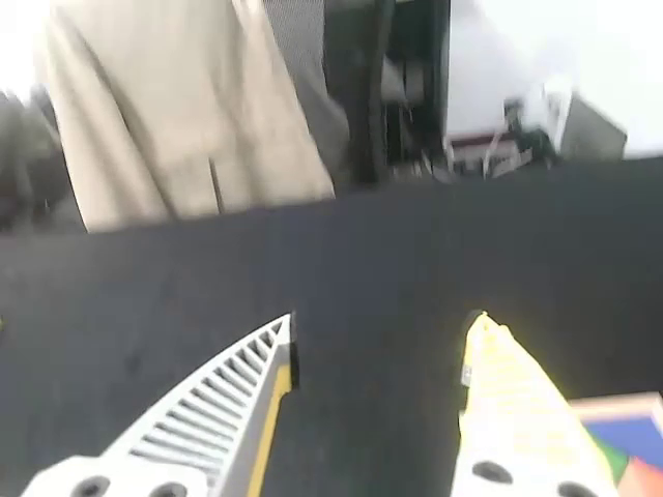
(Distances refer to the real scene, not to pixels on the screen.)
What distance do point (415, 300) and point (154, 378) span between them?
212 millimetres

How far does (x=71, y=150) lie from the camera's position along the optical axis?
0.630 meters

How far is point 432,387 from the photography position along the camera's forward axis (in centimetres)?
32.2

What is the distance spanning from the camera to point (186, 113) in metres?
0.662

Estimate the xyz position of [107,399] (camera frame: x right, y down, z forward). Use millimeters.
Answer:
(-159, 117, 353)

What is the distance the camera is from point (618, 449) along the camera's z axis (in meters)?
0.271

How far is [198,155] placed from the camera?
2.285 ft

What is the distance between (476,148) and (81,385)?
1664 millimetres

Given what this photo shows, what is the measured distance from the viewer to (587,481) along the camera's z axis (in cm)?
7.2

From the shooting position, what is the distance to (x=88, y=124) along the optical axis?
624 millimetres

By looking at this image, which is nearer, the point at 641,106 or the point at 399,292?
the point at 399,292

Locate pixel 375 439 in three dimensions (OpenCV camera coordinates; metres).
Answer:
(0.035, 0.125, 0.300)

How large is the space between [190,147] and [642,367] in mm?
593

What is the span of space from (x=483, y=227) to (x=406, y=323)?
133 mm

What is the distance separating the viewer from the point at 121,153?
65.1cm

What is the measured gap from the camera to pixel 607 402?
29.6cm

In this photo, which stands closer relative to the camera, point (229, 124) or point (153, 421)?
point (153, 421)

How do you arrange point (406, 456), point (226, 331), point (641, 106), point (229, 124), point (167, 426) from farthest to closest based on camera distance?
point (641, 106)
point (229, 124)
point (226, 331)
point (406, 456)
point (167, 426)

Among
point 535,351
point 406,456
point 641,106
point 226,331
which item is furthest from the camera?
point 641,106

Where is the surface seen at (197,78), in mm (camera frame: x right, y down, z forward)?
(-166, -222, 639)

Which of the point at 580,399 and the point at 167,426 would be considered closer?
the point at 167,426

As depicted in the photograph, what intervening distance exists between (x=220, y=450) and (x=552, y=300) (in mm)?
343

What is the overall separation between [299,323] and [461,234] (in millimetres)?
170
